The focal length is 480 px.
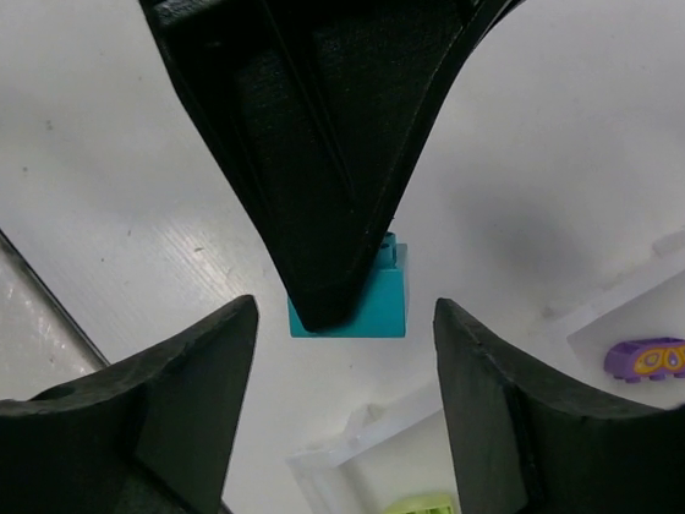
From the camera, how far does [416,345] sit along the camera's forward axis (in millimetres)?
347

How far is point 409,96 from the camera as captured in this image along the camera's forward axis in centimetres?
9.7

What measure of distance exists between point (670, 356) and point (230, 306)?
0.295 meters

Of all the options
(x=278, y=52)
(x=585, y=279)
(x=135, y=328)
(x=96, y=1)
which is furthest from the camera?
(x=96, y=1)

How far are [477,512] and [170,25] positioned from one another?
0.113 meters

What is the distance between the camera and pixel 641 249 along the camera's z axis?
0.334 metres

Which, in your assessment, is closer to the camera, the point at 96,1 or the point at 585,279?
the point at 585,279

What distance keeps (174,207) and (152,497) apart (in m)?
0.321

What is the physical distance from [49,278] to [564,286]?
1.286 ft

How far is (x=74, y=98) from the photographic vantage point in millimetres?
392

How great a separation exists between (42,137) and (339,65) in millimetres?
387

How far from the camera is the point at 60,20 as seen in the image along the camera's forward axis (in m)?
0.399

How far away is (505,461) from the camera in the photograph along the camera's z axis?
75 mm

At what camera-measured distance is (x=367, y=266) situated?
117 mm

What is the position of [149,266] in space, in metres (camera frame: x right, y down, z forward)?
(-0.148, 0.007, 0.374)

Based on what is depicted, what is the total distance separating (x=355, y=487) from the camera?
1.121 ft

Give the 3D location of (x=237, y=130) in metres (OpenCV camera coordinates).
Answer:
(-0.023, -0.028, 0.106)

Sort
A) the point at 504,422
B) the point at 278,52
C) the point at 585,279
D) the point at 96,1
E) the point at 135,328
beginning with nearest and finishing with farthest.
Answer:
the point at 504,422 < the point at 278,52 < the point at 585,279 < the point at 135,328 < the point at 96,1

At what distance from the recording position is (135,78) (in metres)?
0.387

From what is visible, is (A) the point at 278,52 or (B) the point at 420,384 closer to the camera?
(A) the point at 278,52

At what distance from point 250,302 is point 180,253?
0.250 metres

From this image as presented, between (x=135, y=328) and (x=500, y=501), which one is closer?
(x=500, y=501)

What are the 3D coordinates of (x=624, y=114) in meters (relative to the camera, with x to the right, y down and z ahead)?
(0.209, -0.105, 0.342)
